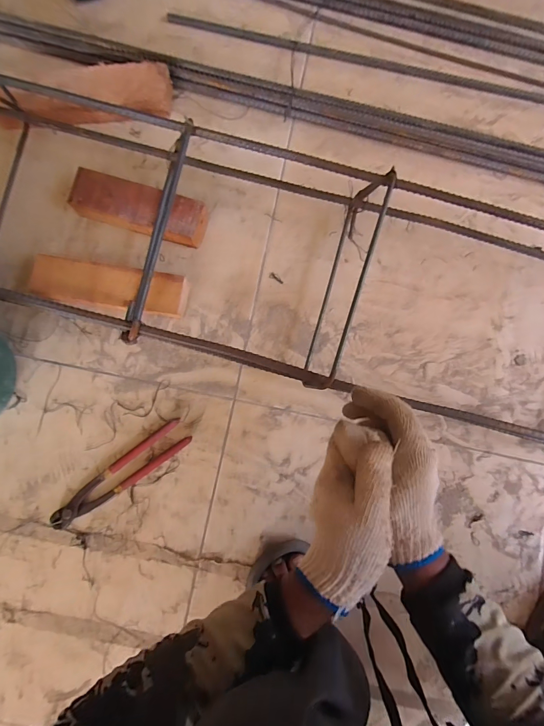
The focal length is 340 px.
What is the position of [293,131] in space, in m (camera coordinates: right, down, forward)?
(0.035, -0.386, 0.570)

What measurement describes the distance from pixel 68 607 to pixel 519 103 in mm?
1064

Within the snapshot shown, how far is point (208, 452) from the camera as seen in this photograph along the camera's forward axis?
52.4cm

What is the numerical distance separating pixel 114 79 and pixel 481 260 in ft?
2.14

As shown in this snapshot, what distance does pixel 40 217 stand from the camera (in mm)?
561

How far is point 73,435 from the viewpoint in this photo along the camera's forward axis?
524 millimetres

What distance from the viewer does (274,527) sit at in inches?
20.02

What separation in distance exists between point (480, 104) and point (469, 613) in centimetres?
73.4

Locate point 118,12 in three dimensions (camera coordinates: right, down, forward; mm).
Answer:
(-264, -602, 588)

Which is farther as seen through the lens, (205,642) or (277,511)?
(277,511)

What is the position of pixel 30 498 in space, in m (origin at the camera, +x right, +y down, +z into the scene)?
(-0.362, 0.203, 0.512)

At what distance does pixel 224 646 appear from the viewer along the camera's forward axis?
0.28 meters

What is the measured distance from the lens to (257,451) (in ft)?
1.72

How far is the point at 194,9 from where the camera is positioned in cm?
59.1

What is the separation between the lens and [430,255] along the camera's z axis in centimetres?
55.5

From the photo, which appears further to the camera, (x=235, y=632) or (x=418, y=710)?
(x=418, y=710)

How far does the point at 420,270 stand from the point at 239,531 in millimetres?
496

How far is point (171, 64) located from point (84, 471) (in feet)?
2.17

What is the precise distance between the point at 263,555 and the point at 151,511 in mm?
178

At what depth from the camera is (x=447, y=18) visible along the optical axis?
590 millimetres

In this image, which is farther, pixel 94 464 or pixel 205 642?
pixel 94 464
